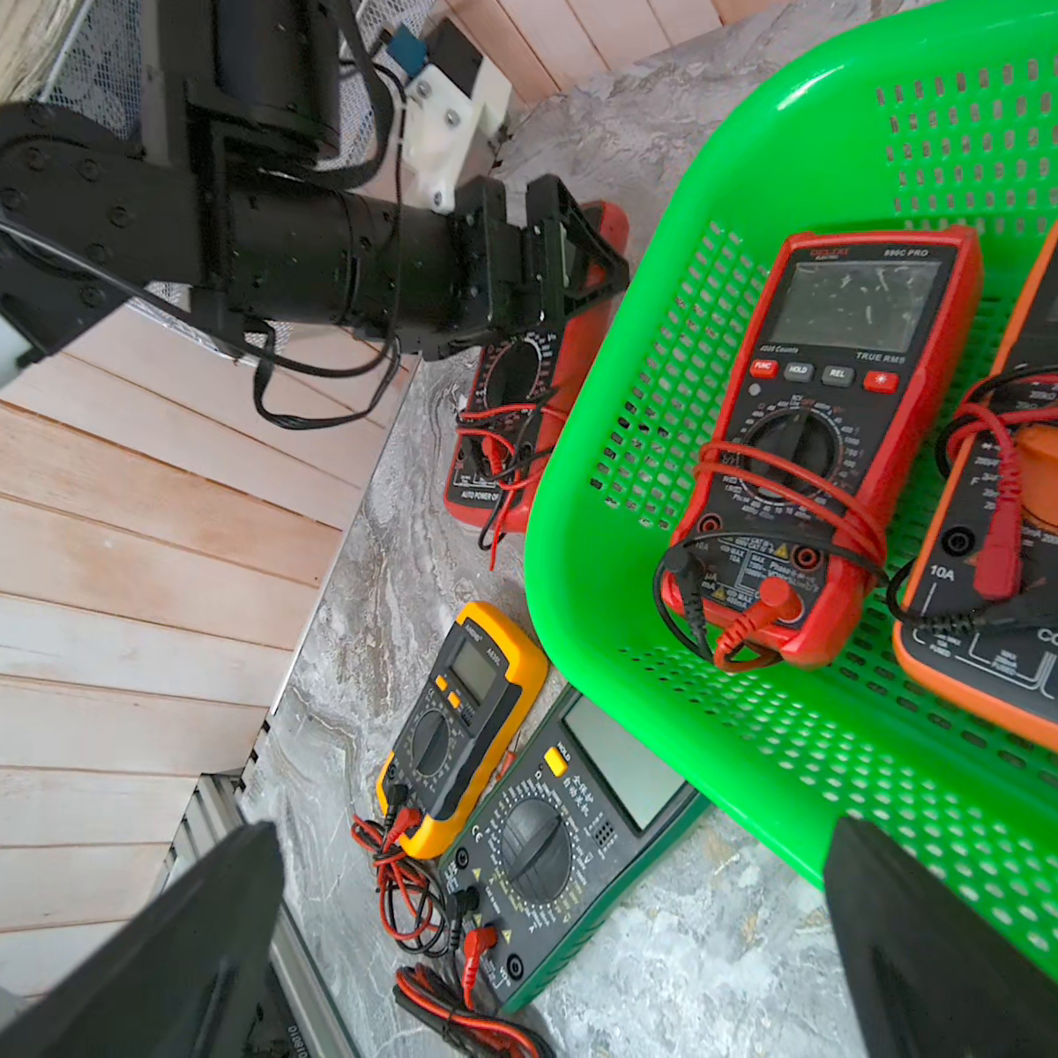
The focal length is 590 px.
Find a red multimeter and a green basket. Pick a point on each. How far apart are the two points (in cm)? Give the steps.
Red multimeter: at (866, 310), depth ≈ 24.0 cm
Green basket: at (972, 112), depth ≈ 22.3 cm
Gap in the image plane ≈ 7.1 cm
Depth gap = 24.0 - 22.3 = 1.7 cm
Distance = √(gap in the image plane² + depth gap²) = √(7.1² + 1.7²) = 7.3 cm
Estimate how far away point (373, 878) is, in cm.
41.2
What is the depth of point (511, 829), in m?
0.309
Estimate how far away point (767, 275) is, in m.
0.281
